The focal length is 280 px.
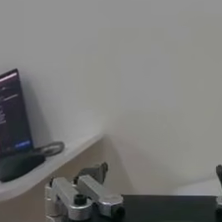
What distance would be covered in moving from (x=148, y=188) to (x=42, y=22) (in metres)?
0.574

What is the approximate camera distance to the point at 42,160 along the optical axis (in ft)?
2.046

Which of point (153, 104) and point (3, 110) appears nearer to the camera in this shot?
point (153, 104)

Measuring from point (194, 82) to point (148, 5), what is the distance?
0.756 ft

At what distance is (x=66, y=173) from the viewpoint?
2.962ft

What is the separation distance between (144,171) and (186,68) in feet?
1.041

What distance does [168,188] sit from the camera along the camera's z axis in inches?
30.31

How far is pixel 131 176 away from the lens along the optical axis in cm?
81.1

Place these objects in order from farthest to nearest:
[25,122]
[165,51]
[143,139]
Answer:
1. [25,122]
2. [143,139]
3. [165,51]

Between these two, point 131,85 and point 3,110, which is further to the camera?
point 3,110

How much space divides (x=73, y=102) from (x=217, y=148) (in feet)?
1.427

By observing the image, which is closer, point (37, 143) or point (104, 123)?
point (104, 123)

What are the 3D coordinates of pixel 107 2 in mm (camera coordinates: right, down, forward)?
(-8, -289, 734)

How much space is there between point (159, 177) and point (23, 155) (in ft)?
1.217

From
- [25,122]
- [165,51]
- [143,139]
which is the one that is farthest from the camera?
[25,122]

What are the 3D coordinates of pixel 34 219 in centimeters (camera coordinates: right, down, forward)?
(-25.1, 36.2, 97.9)

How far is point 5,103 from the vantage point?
0.899 meters

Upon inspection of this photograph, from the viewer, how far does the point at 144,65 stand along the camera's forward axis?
72.6 centimetres

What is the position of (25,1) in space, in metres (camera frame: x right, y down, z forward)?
(-0.248, -0.323, 0.840)

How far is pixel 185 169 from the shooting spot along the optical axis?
737 millimetres

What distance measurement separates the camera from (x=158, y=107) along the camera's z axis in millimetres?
735

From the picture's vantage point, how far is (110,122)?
804 mm

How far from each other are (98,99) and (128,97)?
9.6 centimetres
